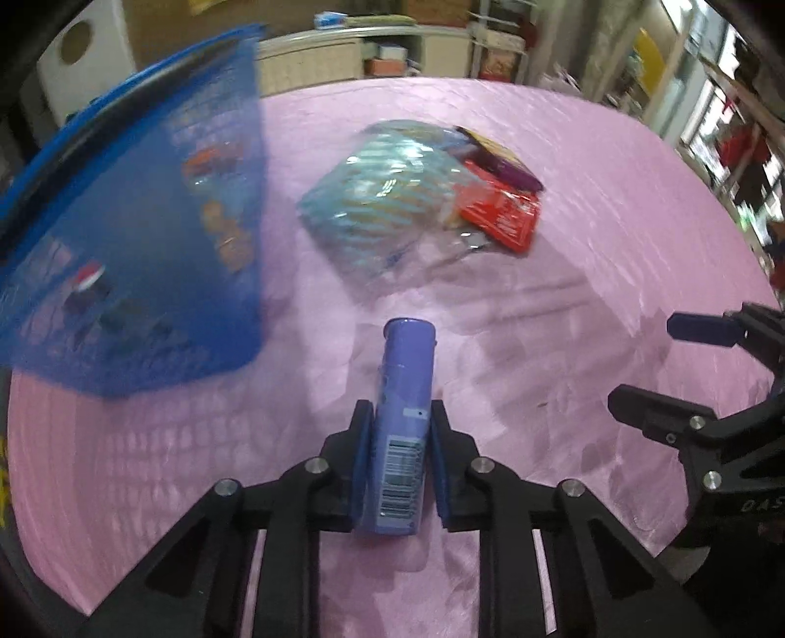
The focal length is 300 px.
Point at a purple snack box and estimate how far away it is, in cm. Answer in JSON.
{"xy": [403, 392], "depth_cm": 9.7}
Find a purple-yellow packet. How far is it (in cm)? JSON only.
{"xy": [496, 157], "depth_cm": 17.1}
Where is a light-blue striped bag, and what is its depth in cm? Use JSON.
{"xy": [378, 196], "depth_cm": 14.1}
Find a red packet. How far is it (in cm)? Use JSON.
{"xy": [505, 216], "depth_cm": 16.1}
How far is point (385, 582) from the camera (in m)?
0.085
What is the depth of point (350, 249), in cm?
15.1
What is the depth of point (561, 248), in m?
0.163
